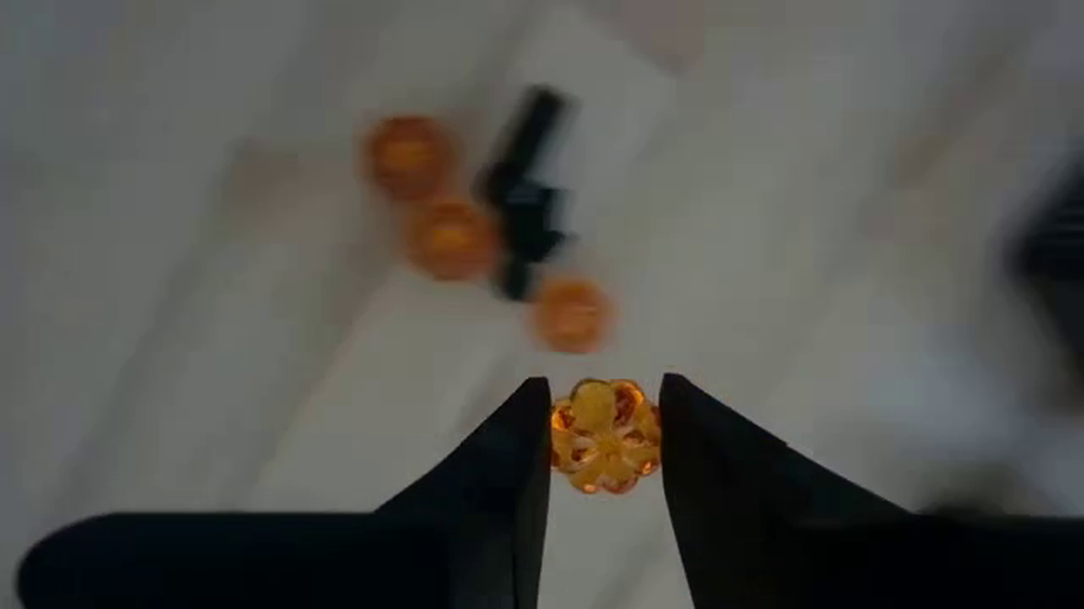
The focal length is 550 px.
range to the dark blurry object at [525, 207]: 150 millimeters
